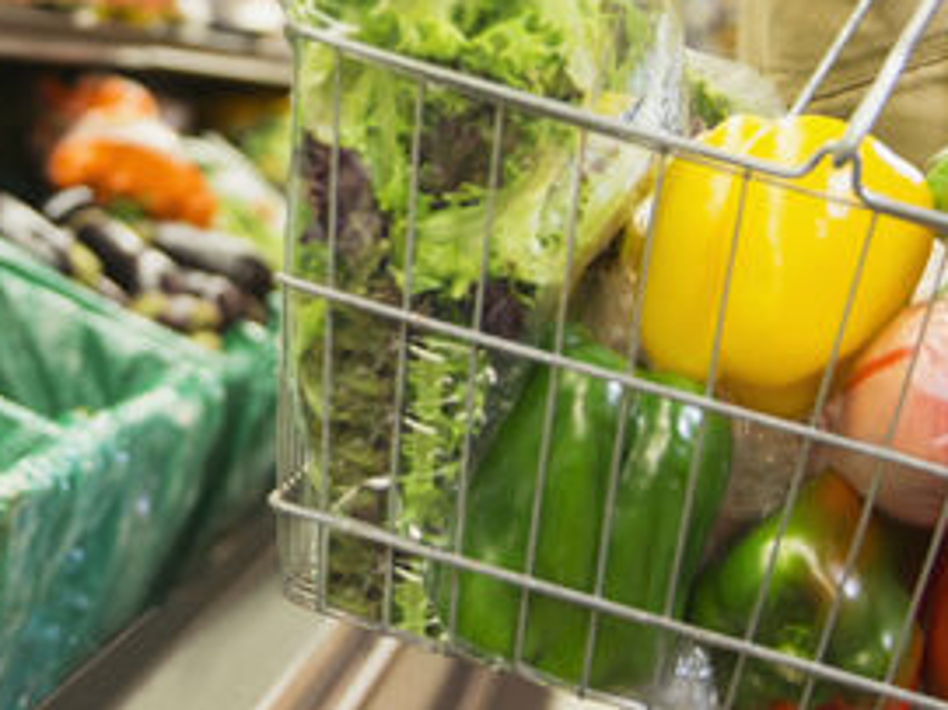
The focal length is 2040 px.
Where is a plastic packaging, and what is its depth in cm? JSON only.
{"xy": [432, 155], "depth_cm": 67.1}
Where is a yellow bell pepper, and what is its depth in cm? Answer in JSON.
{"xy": [778, 260], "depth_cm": 64.8}
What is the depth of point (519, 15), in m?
0.661
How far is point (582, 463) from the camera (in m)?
0.672
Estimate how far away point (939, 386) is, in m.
0.631
